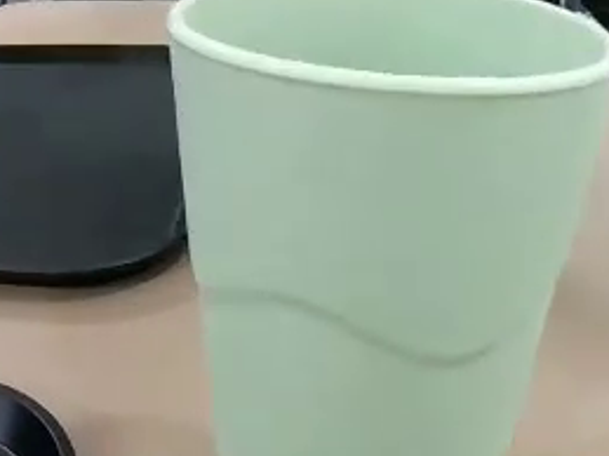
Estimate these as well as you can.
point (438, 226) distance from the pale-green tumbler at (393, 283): 1.3 cm.
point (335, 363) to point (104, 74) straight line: 51.7 cm.
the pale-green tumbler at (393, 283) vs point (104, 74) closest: The pale-green tumbler at (393, 283).
